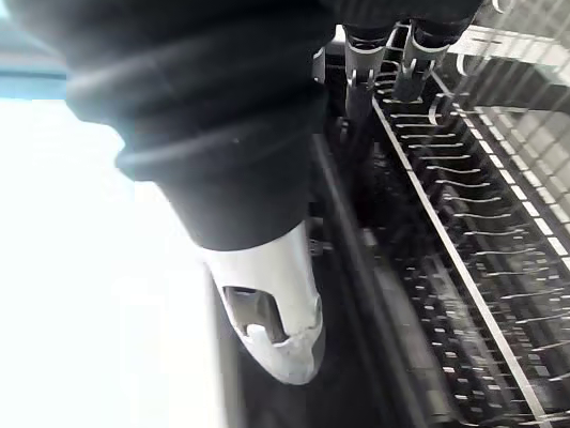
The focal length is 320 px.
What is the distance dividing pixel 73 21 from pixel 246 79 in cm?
2.4

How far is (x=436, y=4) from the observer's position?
7.2 centimetres

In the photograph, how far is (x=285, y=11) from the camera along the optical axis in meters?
0.052

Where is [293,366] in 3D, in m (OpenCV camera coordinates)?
(0.002, 0.042, 0.087)

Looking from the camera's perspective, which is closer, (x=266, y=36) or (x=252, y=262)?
(x=266, y=36)

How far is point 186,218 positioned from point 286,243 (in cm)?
2.1

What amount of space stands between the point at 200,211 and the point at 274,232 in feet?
0.051

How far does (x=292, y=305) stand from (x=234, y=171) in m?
0.038

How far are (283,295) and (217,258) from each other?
0.060ft

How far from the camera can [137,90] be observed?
0.050 metres

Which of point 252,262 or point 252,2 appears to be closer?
point 252,2

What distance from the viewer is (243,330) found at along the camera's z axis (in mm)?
79

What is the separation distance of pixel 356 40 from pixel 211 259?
5.17 inches

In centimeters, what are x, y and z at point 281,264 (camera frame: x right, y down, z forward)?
(-0.1, 1.2, 7.2)

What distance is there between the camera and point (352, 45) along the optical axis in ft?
0.525

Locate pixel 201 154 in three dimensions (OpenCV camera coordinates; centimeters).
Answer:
(-1.4, -1.0, 5.4)

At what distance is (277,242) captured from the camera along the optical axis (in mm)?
69

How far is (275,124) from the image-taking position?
0.182 ft

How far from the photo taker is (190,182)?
58 mm

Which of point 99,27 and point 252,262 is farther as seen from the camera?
point 252,262

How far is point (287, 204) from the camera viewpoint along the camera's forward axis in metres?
0.066
